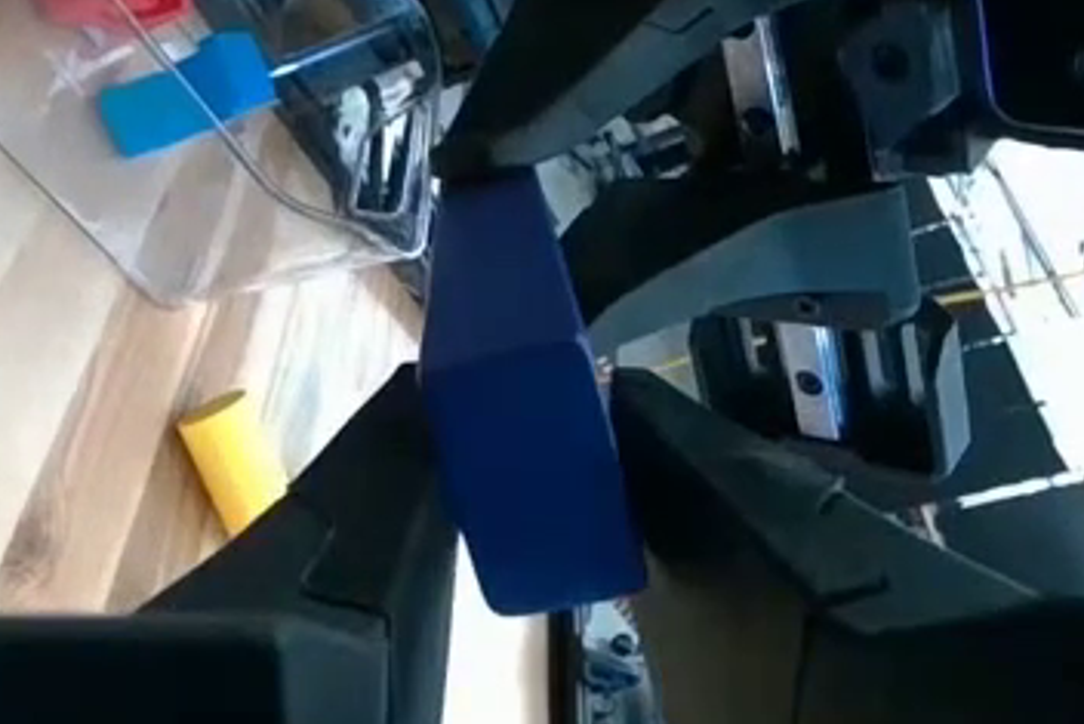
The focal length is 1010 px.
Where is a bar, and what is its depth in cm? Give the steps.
Position in the image: (521, 402)
Edge pixels: (429, 416), (597, 377)
Size in pixels = sqrt((597 - 429)**2 + (416 - 377)**2) = 172 px
Actual size ~ 1.5 cm
Distance from the camera = focal length * actual size / size in pixels = 1010 * 1.5 / 172 = 8.8 cm
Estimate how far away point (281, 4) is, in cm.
52.4
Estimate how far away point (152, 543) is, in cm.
35.5
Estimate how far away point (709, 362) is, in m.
0.234
